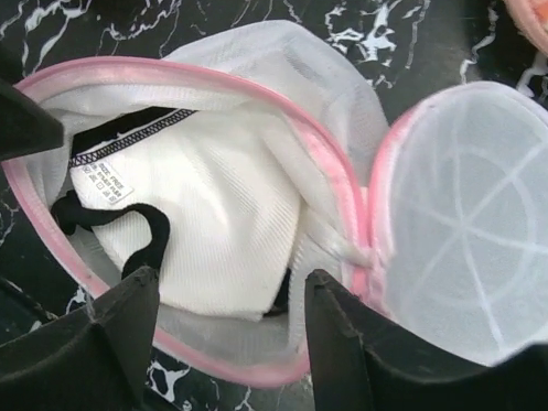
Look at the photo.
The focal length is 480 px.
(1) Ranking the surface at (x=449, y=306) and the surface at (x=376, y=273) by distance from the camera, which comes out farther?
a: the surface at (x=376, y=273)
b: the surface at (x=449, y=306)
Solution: b
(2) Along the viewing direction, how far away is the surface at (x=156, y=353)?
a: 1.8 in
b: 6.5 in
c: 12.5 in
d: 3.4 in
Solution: c
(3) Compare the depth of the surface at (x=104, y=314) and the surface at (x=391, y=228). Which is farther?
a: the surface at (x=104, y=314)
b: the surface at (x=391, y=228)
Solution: b
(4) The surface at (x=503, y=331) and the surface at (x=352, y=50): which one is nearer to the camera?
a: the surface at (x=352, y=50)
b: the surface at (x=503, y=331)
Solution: b
